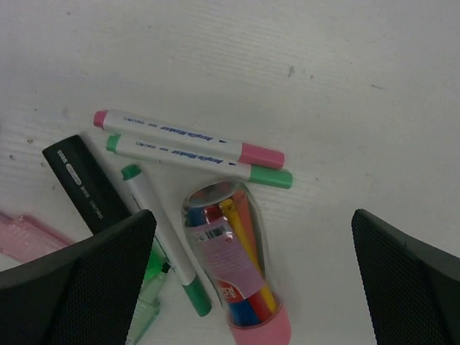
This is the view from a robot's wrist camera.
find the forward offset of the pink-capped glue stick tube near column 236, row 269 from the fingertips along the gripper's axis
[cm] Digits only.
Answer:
1.6
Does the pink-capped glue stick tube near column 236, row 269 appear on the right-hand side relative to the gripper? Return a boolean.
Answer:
False
